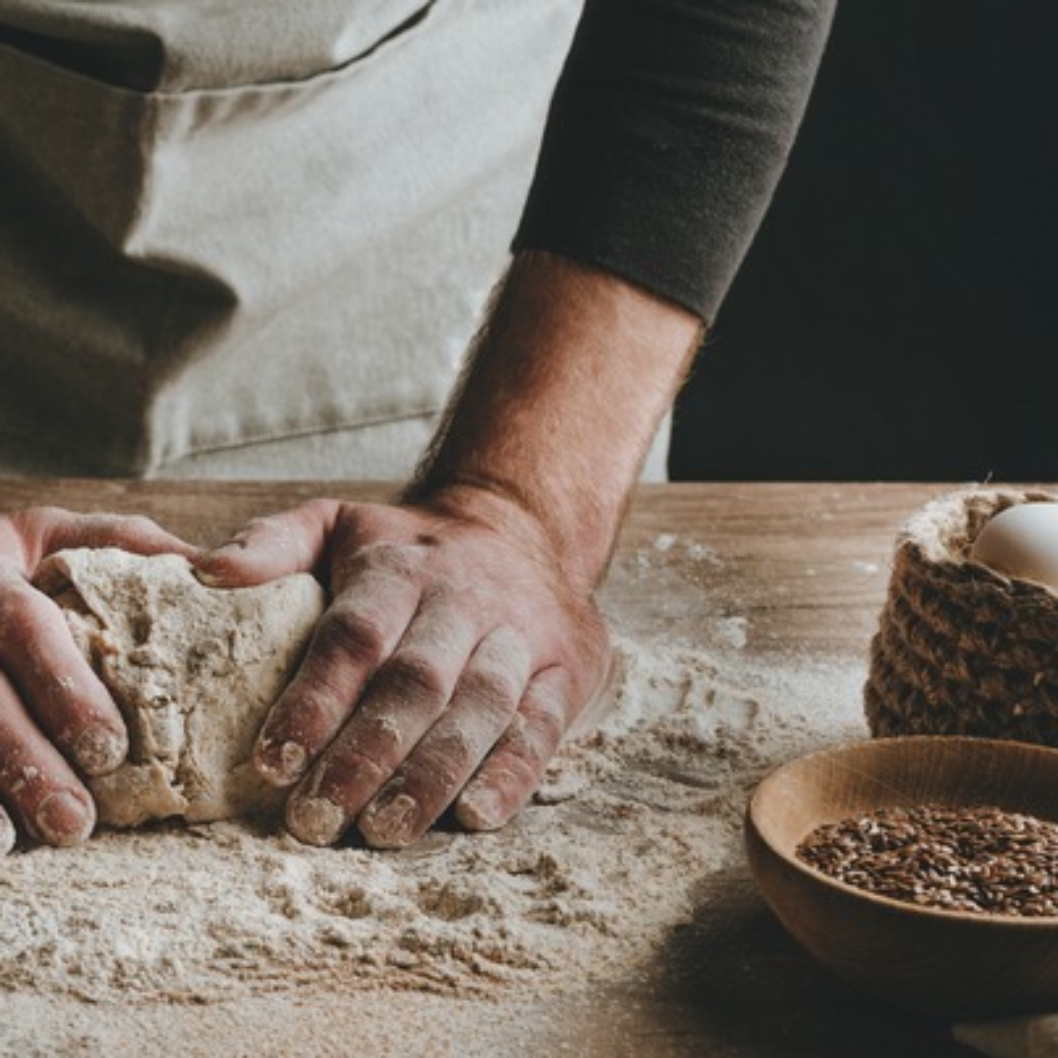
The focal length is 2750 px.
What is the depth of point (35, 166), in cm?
115.2
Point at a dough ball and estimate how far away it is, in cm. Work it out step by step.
Location: (182, 678)
Edge pixels: (150, 557), (221, 817)
Apparent size = √((221 - 150)² + (817 - 557)²) = 270 px
Physical size ≈ 9.0 cm
Depth = focal length × physical size / apparent size = 2750 × 9.0 / 270 = 91.7 cm
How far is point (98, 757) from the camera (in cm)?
89.1
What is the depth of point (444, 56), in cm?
119.4
